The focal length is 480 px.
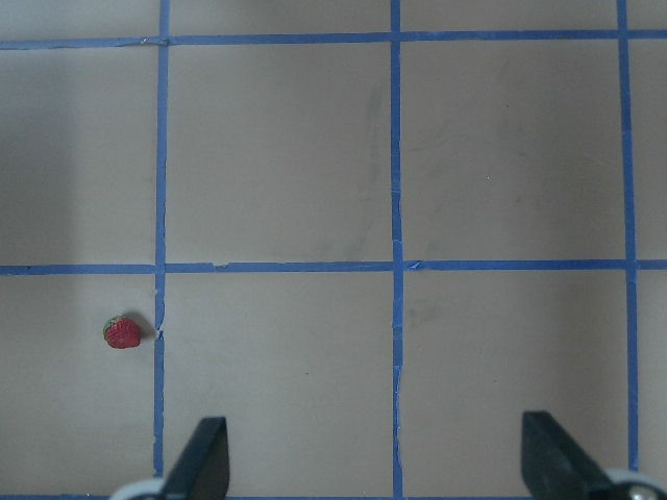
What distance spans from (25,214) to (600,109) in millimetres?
602

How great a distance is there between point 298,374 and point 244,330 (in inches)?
2.79

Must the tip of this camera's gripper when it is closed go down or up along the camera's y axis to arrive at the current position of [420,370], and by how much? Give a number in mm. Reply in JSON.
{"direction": "down", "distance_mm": 63}

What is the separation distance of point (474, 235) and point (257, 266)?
224 mm

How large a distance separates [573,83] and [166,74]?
0.421m

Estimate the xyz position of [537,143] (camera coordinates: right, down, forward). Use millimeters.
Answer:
(207, -111, 495)

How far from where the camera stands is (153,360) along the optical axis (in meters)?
0.493

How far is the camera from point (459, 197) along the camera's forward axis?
1.625ft

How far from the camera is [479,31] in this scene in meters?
0.499

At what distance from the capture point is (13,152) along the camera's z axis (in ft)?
1.643

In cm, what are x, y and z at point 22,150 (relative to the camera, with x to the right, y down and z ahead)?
(-32.5, -10.5, 50.1)

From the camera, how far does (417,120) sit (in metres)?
0.498

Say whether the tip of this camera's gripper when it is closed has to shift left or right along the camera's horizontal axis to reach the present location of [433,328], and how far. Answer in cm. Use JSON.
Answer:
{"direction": "right", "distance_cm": 8.8}

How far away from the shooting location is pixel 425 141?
49.7 cm

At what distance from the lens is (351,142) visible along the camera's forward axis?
49.8 centimetres

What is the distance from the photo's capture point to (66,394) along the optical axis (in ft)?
1.619

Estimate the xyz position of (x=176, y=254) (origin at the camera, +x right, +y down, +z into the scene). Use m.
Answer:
(-0.162, 0.003, 0.497)

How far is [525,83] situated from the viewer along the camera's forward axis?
49.7cm

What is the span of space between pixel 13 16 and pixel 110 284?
304 mm

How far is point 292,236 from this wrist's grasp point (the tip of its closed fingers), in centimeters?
34.8

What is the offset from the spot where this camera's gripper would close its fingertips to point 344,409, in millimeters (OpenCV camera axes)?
(-2, 103, 331)

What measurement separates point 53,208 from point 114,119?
11.2 centimetres
